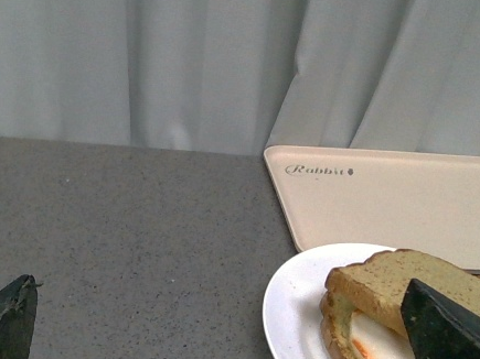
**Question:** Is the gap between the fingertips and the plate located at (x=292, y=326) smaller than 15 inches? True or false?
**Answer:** True

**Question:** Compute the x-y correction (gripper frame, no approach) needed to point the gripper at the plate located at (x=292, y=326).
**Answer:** Right by 3.4 inches, then down by 7.8 inches

